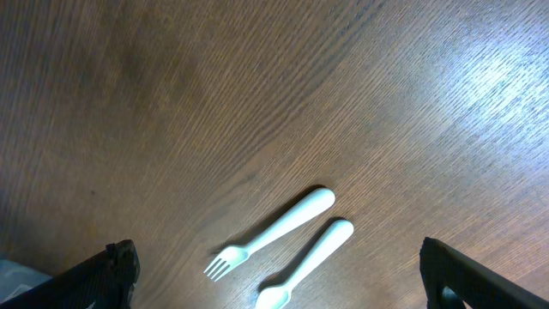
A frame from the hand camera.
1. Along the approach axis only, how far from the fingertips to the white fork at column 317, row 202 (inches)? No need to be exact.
5 inches ahead.
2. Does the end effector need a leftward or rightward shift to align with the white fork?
I'd say right.
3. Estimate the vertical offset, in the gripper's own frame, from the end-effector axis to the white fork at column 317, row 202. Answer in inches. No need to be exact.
It's 3 inches down.
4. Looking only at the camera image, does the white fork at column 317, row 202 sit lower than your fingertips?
No.
